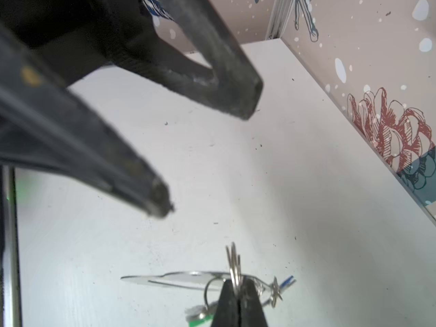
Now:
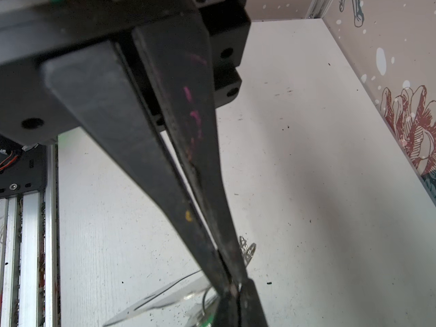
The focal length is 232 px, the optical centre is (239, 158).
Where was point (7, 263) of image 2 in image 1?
out of view
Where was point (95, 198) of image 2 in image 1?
[62, 254]
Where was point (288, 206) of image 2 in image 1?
[271, 226]
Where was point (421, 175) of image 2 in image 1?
[396, 173]
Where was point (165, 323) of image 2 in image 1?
out of view
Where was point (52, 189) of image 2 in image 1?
[11, 252]
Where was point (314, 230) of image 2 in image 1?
[301, 246]
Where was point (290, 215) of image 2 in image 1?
[274, 235]
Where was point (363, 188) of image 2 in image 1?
[342, 195]
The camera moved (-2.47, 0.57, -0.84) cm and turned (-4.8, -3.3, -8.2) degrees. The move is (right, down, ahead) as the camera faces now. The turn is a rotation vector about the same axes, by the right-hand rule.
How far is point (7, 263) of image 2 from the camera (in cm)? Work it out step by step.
Match in image 1: out of view, so can't triangulate
Depth ≈ 32.7 cm
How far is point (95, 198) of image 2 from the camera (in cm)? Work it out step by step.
Match in image 1: (62, 254)
Lens distortion: small, but non-square pixels can throw off triangulation
Depth ≈ 38.4 cm
